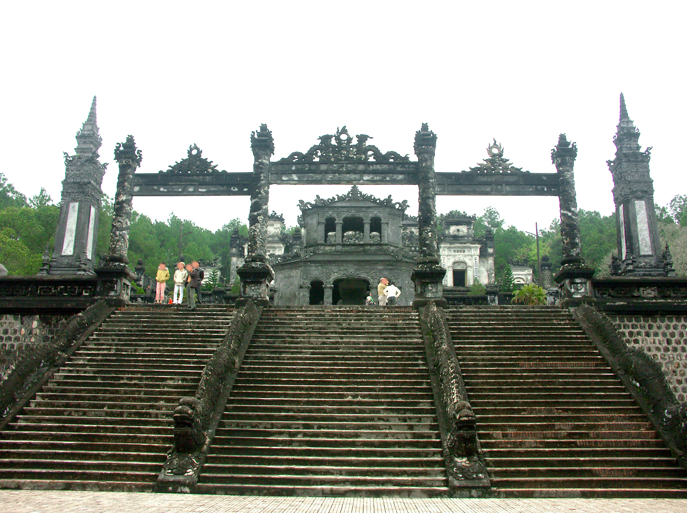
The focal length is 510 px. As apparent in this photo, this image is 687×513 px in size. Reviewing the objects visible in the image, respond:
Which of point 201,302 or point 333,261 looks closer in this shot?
point 201,302

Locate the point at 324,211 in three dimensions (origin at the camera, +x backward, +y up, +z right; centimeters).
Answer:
(-2635, 232, -98)

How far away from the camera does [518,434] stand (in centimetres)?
791

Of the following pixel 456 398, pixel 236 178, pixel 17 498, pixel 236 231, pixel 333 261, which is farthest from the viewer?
pixel 236 231

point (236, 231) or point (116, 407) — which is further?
point (236, 231)

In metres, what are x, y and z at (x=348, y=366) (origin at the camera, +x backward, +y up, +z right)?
(-9.76, -2.11, 0.09)

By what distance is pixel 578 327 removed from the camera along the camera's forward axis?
11395mm

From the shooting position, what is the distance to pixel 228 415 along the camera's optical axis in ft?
27.5

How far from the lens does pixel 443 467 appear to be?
24.0 ft

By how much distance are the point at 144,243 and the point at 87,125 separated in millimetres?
25533

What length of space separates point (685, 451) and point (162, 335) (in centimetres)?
973

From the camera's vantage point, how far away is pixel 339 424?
818 centimetres

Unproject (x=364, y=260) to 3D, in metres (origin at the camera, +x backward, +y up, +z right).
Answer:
(-24.50, -0.17, 1.01)

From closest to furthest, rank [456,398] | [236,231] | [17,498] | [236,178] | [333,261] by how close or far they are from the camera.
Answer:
[17,498], [456,398], [236,178], [333,261], [236,231]

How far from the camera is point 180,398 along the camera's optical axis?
8.59 metres

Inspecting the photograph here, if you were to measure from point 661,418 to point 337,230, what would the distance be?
1903cm

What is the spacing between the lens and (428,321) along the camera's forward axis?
11307mm

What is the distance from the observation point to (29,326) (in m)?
12.3

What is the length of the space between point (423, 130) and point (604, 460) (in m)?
10.7

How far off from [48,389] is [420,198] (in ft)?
34.7

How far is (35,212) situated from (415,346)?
33.9 metres

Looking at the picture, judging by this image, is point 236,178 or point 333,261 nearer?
point 236,178

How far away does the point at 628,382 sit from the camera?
9.14 m
